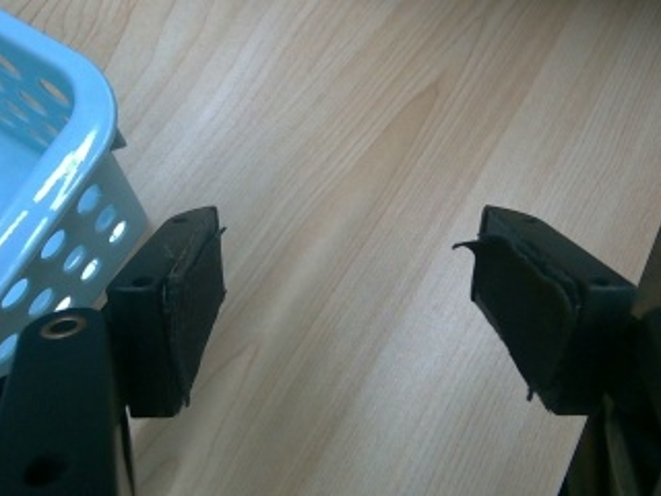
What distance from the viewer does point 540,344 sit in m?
0.084

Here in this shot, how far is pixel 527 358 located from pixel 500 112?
0.158m

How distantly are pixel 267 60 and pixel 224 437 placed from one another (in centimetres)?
16.0

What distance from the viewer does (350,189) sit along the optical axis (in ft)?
0.628

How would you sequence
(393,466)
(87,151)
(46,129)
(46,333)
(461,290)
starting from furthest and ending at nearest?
(461,290) > (393,466) > (46,129) > (87,151) > (46,333)

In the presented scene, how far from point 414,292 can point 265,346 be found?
2.48 inches

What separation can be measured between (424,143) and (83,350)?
0.171 m

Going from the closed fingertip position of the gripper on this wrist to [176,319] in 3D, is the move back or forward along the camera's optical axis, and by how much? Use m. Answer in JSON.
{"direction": "back", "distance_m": 0.032}

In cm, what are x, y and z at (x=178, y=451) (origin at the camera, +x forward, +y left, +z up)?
(15.4, 5.3, -7.1)

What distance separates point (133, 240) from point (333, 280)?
0.078 meters

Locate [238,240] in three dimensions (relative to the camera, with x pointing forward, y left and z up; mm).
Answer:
(178, 37, 3)

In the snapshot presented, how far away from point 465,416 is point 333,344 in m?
0.057

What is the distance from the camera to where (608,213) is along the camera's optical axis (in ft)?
0.679

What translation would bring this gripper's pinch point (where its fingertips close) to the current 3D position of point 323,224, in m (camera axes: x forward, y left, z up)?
(0.077, 0.005, 0.005)

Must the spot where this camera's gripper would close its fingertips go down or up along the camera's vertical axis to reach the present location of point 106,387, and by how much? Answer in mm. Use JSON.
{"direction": "down", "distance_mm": 23}

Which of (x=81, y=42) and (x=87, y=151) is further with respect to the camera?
(x=81, y=42)

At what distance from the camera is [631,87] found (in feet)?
0.756

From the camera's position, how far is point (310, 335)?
0.172 meters

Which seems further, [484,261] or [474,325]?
[474,325]

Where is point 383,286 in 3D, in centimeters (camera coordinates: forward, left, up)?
(18.1, -2.1, -1.5)

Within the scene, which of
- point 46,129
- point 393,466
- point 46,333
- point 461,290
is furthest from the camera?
point 461,290

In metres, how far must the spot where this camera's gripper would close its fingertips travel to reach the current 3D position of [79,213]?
0.071

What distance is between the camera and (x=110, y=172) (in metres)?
0.125

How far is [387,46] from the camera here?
0.708ft

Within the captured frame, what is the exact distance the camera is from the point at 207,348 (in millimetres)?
165

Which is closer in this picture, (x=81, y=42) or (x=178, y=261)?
(x=178, y=261)

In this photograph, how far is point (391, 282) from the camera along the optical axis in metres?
0.182
